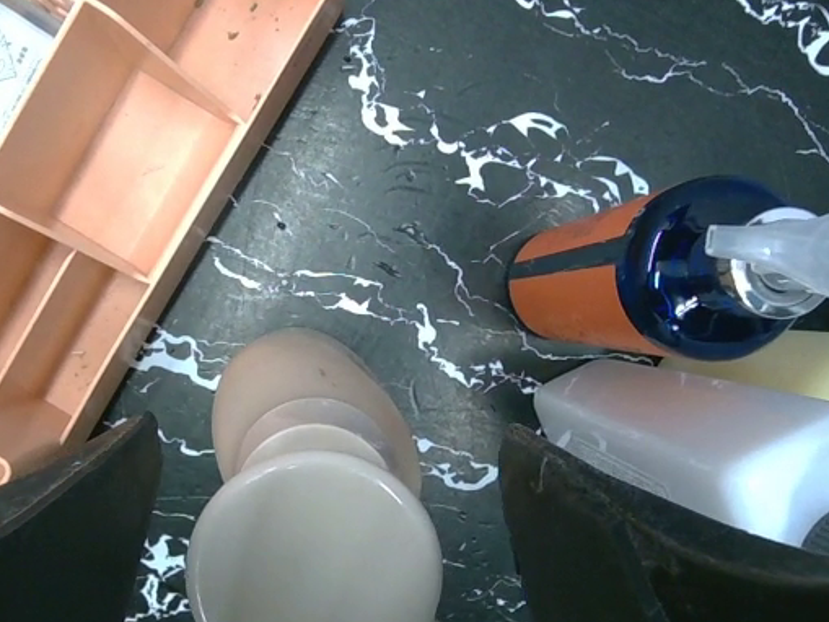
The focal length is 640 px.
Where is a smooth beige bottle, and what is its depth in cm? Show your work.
Pixel: (315, 559)
Endpoints: (187, 585), (424, 508)
Apparent size = sqrt((424 - 187)^2 + (585 - 508)^2) = 249 px
Actual size ≈ 4.6 cm
Depth = focal length * actual size / apparent size = 640 * 4.6 / 249 = 11.8 cm
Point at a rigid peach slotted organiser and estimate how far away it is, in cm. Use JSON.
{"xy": [82, 139], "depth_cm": 27.5}
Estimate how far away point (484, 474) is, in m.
0.327
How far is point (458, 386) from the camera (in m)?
0.323
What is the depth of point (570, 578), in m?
0.097
